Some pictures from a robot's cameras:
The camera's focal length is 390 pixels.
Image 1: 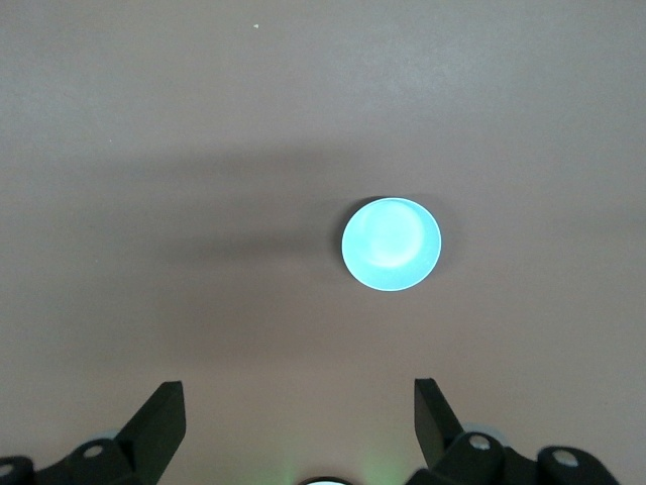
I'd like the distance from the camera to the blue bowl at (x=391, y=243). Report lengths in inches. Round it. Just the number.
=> 20
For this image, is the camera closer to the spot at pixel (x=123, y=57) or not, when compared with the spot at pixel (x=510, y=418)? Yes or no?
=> yes
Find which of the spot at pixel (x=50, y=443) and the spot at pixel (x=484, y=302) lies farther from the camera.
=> spot at pixel (x=50, y=443)
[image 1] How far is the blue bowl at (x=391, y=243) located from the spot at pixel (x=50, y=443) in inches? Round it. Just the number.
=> 27
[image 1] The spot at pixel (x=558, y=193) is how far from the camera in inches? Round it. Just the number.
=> 19
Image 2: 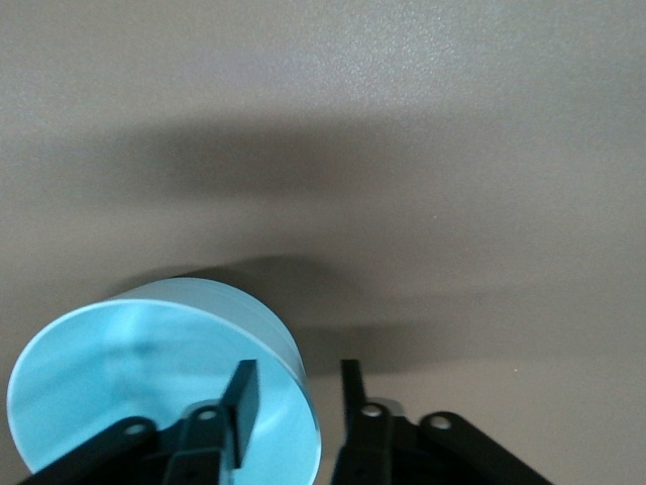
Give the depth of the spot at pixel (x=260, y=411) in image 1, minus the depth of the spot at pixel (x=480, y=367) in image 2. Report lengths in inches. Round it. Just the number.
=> 17
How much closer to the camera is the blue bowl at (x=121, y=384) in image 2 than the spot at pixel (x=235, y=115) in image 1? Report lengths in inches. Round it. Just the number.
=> 11
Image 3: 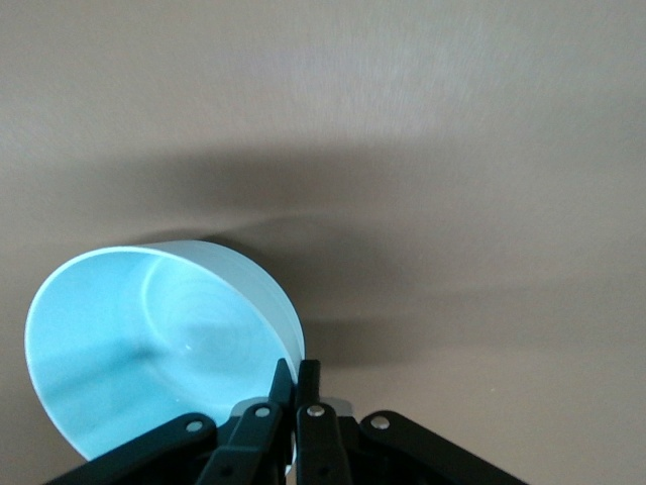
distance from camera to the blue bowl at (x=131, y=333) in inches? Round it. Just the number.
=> 7
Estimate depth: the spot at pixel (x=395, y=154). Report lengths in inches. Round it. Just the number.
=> 7
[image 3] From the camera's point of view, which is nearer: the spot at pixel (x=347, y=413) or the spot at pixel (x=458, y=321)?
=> spot at pixel (x=347, y=413)
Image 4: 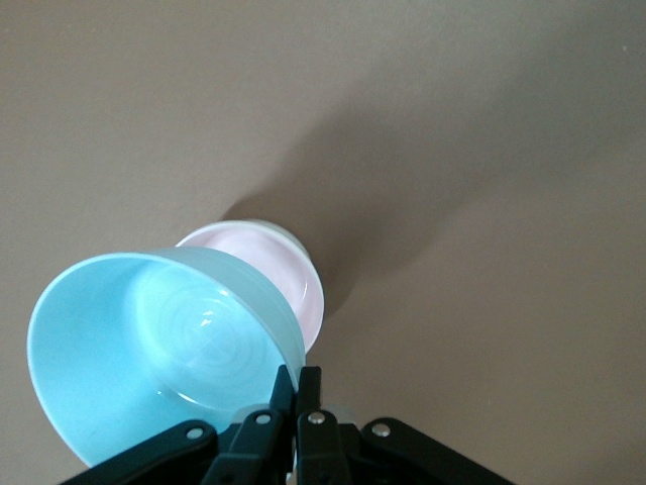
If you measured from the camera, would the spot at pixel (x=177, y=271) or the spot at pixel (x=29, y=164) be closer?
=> spot at pixel (x=177, y=271)
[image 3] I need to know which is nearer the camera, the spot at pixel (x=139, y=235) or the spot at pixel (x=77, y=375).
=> spot at pixel (x=77, y=375)
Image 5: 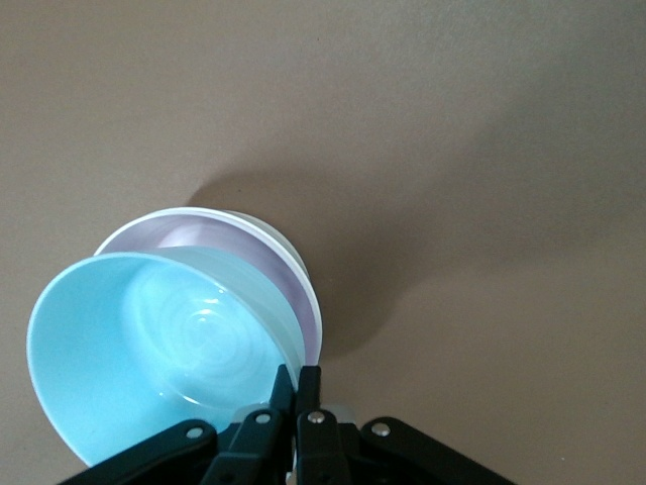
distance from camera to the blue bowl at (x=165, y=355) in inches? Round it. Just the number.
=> 8
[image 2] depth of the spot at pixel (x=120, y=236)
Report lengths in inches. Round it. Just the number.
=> 7
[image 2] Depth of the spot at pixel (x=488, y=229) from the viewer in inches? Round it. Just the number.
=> 7
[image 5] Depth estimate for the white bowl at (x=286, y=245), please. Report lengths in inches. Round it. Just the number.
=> 8
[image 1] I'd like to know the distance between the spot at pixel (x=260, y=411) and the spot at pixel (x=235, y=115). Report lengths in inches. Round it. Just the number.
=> 18
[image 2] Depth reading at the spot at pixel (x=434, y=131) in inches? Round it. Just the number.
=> 6
